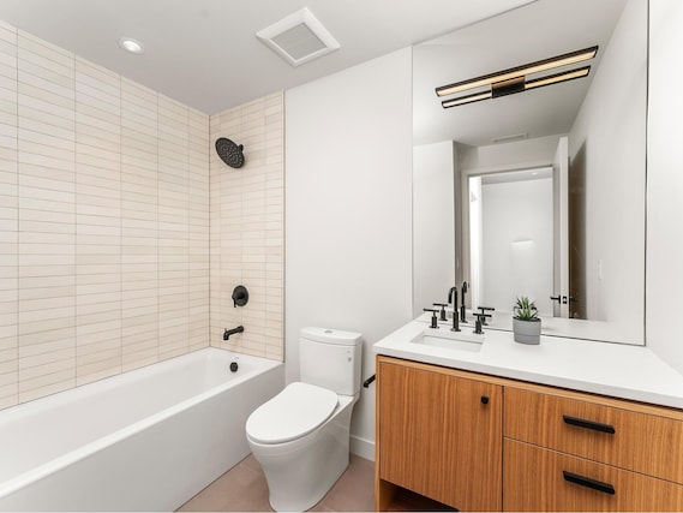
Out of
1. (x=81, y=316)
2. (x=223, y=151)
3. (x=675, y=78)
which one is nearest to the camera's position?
(x=675, y=78)

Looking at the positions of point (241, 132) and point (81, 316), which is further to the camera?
point (241, 132)

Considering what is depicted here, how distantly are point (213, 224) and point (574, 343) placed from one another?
2565 mm

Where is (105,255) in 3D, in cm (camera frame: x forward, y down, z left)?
(197, -1, 154)

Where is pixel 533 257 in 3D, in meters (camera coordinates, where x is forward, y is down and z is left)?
(1.66, 0.01, -0.98)

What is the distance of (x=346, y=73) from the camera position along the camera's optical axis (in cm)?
207

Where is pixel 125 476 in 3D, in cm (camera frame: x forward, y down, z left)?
(134, 97, 96)

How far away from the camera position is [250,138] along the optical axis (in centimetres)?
246

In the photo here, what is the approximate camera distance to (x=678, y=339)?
3.64 feet

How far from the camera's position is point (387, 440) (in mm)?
1399

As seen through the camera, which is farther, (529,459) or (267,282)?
(267,282)

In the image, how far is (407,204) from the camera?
1897 millimetres

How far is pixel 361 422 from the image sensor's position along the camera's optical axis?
6.66 ft

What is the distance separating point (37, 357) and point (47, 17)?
1.79 meters

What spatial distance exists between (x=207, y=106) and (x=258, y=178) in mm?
772

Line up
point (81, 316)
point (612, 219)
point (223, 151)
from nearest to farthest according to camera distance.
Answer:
1. point (612, 219)
2. point (81, 316)
3. point (223, 151)

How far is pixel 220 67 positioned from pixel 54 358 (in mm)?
2026

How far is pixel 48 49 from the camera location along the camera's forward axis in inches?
66.9

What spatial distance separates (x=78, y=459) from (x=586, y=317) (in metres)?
2.28

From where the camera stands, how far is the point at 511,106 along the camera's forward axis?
1.69 m

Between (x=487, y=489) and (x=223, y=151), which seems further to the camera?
(x=223, y=151)

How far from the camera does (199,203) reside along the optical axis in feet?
8.52

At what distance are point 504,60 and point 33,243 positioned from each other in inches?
107
